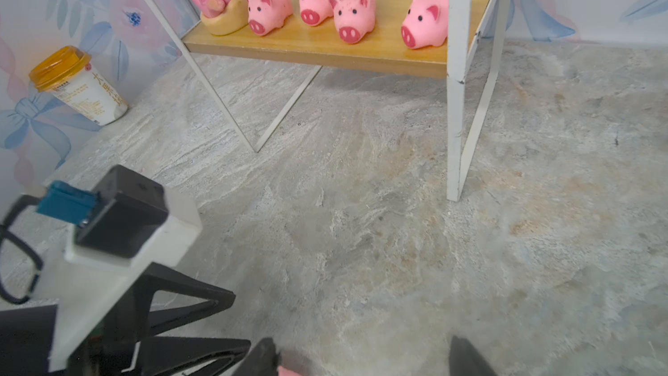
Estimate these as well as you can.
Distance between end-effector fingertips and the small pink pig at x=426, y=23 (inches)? 6.9 in from the fingertips.
